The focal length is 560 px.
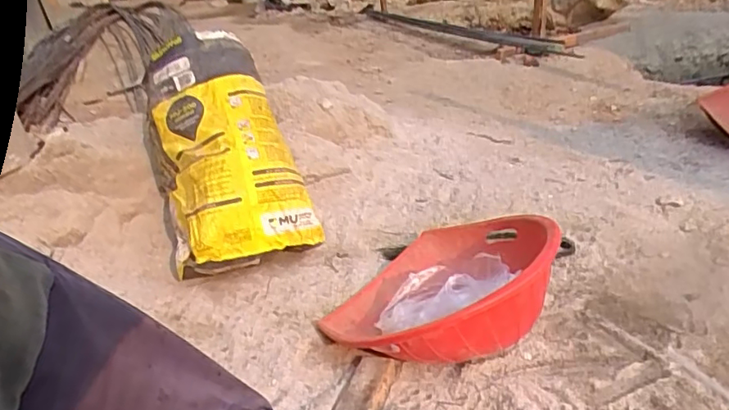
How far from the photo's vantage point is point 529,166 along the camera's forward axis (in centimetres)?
178.3

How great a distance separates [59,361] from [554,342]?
912 mm

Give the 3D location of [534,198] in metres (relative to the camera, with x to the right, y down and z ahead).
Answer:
(0.456, -0.016, 1.515)

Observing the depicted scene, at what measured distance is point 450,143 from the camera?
2.028 meters

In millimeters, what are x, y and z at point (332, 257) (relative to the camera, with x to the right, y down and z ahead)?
(-82, 134, 1428)

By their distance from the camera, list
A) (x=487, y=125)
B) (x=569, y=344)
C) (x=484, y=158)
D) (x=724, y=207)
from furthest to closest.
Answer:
(x=487, y=125) → (x=484, y=158) → (x=724, y=207) → (x=569, y=344)

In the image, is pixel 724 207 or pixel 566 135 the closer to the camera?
pixel 724 207

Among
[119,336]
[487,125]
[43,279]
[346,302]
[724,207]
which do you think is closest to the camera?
[43,279]

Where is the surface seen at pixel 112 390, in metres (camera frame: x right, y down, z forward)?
(-0.127, 0.094, 0.285)

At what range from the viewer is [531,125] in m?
2.253

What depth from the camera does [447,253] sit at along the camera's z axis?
4.261 ft

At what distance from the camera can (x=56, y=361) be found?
26.2 centimetres

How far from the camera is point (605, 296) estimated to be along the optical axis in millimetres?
1115

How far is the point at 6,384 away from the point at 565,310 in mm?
1017

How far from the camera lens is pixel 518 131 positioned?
83.85 inches

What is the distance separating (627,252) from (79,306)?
47.05 inches

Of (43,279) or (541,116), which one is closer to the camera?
(43,279)

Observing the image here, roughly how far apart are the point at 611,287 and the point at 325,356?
59.0 cm

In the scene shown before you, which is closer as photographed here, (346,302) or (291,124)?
(346,302)

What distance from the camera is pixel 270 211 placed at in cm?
134.6

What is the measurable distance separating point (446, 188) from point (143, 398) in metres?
1.430

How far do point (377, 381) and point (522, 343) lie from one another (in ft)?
0.893

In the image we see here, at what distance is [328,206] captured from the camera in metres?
1.686
